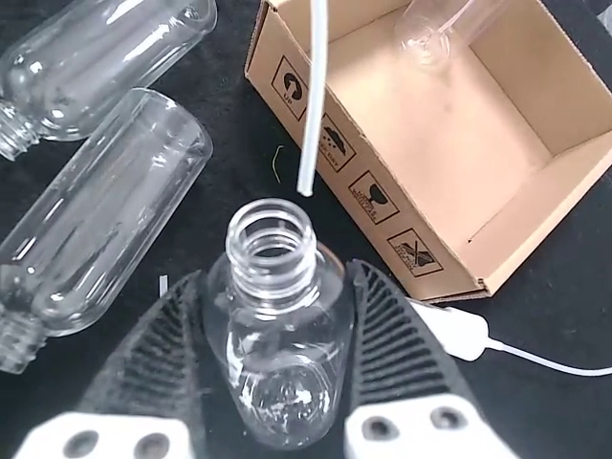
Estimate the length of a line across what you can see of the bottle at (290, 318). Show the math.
Physical span: about 4.0 cm
Edges: (213, 352), (352, 292)
Span in the image = sqrt((352 - 213)^2 + (352 - 292)^2) = 151 px
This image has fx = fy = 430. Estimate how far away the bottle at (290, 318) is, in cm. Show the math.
Depth = focal length * physical span / span in the image = 430 * 4.0 / 151 = 11.4 cm
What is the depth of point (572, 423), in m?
0.235
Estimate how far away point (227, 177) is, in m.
0.212
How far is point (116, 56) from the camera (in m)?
0.187
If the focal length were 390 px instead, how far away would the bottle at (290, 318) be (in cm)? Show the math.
Depth = focal length * physical span / span in the image = 390 * 4.0 / 151 = 10.3 cm
